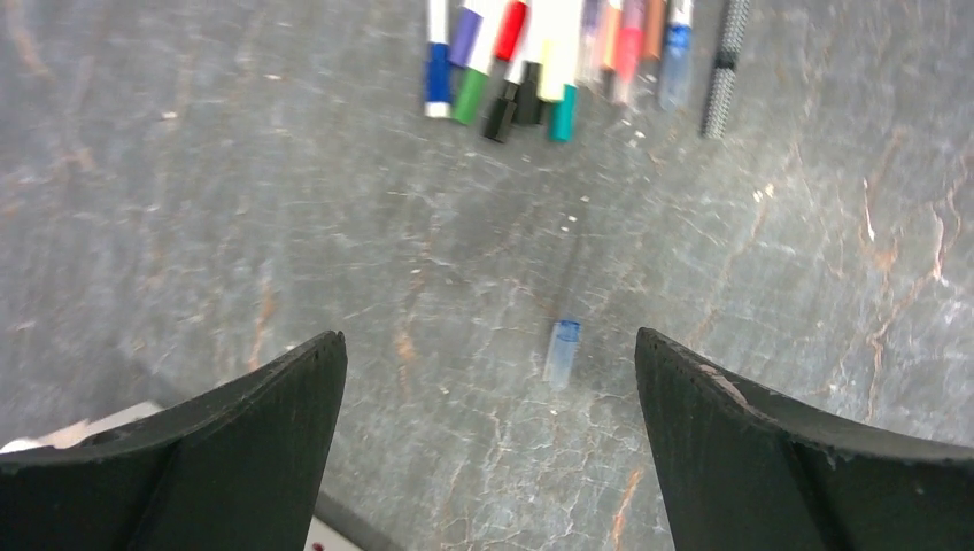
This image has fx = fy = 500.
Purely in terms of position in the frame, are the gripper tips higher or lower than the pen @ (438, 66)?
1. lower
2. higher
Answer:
1
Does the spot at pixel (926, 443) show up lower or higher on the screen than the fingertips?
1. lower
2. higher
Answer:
1
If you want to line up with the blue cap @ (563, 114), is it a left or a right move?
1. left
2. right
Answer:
2
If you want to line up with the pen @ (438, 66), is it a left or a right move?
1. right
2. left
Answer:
2
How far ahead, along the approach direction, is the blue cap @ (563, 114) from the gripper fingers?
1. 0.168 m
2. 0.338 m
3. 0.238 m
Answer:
1
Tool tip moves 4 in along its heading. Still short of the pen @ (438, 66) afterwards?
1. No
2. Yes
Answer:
2
